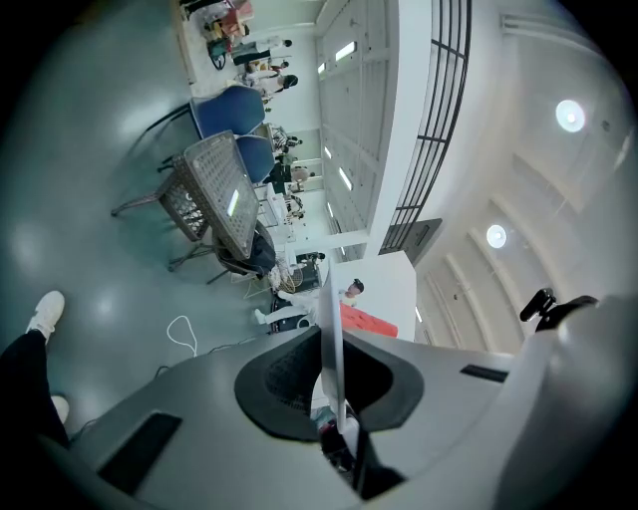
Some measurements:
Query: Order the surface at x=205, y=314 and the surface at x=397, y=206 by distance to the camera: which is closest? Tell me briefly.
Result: The surface at x=205, y=314 is the nearer one.
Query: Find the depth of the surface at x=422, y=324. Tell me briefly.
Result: Its depth is about 5.32m.
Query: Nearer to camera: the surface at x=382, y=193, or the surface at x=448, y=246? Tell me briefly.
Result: The surface at x=382, y=193 is closer to the camera.
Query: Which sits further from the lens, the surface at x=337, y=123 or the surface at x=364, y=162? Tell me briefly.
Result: Looks like the surface at x=337, y=123.
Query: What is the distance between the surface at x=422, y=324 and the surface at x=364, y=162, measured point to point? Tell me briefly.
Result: My estimate is 6.48m.
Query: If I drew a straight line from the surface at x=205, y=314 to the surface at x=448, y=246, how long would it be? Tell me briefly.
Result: They're about 5.81m apart.
